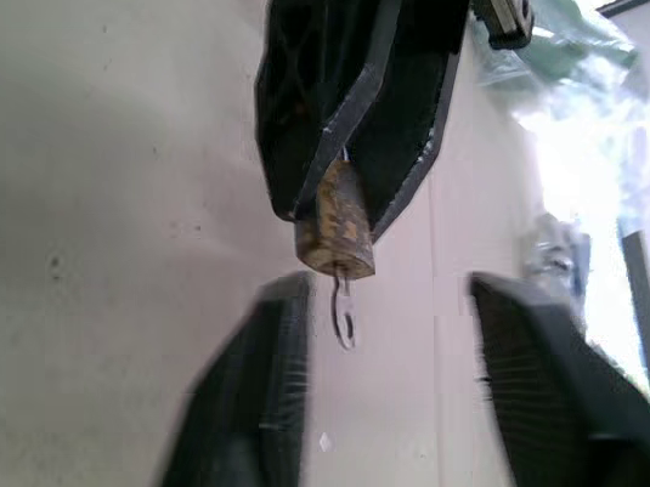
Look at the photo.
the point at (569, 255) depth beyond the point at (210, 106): 292 millimeters.
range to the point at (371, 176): 124 millimeters.
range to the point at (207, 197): 149 millimeters.
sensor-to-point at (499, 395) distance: 85 millimeters.
